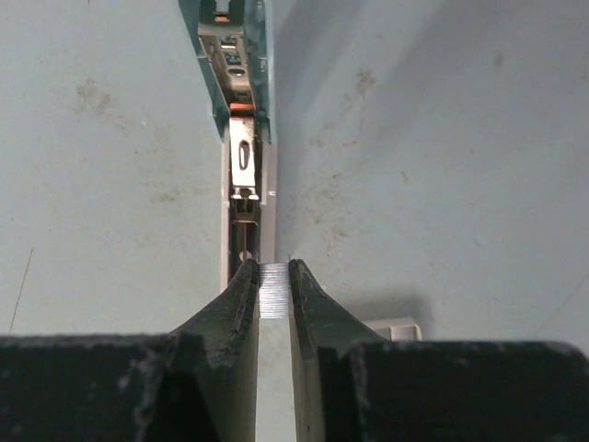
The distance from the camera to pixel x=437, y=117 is 21.7cm.
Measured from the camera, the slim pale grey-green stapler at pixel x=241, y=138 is 17.4cm away.
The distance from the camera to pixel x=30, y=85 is 20.9cm.
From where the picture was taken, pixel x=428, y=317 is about 23.3cm away.
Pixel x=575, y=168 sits 22.2cm from the camera.
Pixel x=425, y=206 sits 22.4cm from the camera.
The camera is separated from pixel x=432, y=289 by 23.1cm.
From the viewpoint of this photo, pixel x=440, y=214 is 22.4cm away.
